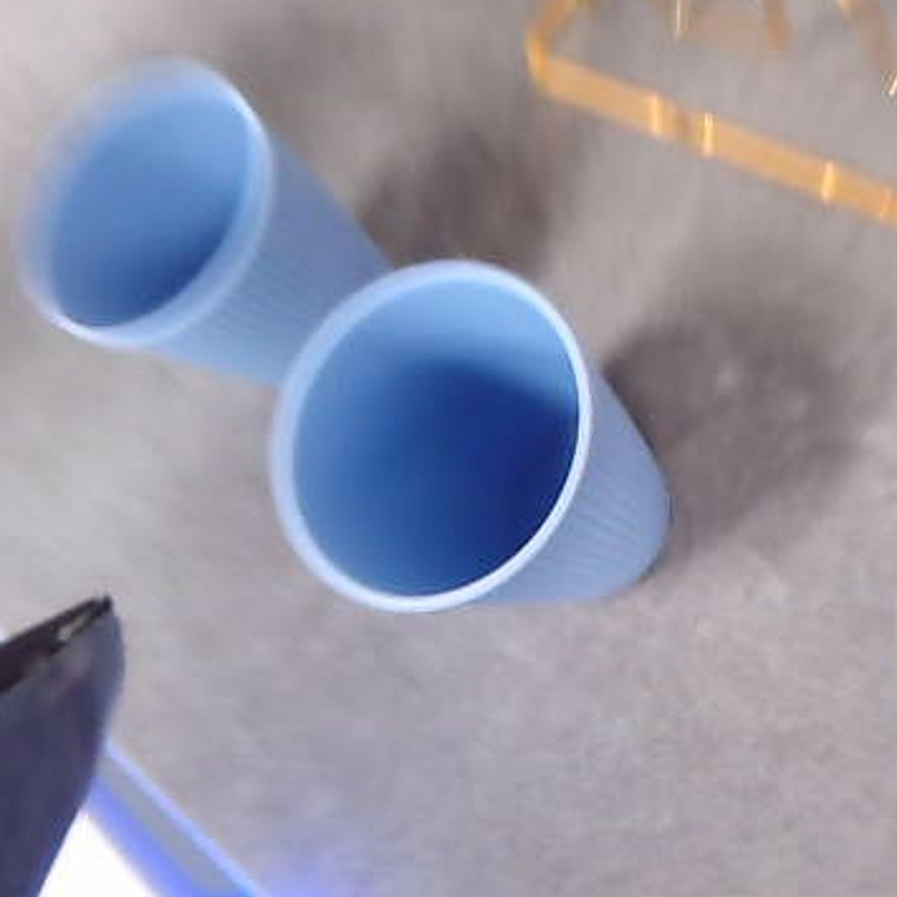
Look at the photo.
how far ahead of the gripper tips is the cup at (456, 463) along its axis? Close to 19.5 cm.
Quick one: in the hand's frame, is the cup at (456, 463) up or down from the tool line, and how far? The gripper should go 6.5 cm down.
